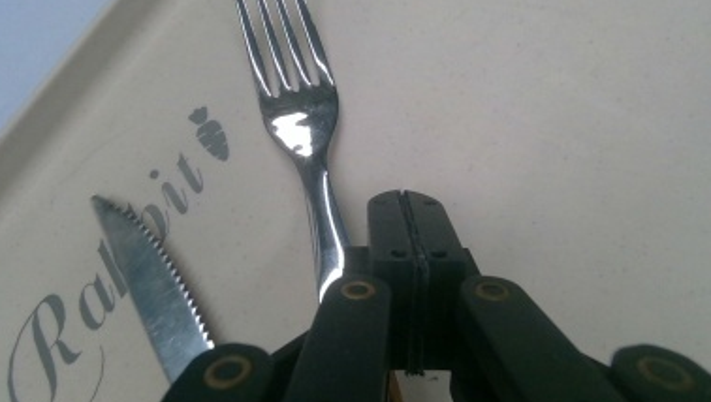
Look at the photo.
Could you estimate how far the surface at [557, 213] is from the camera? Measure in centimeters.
The surface at [557, 213] sits about 11.6 centimeters away.
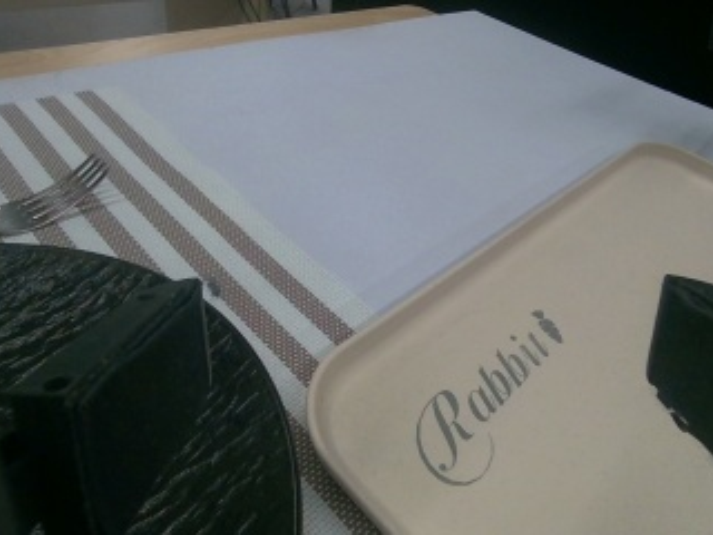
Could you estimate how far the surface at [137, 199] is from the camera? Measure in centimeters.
The surface at [137, 199] sits about 25.7 centimeters away.
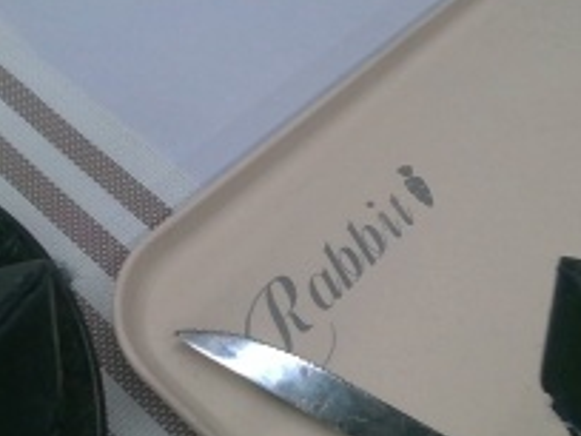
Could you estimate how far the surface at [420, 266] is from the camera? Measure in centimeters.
The surface at [420, 266] sits about 22.1 centimeters away.
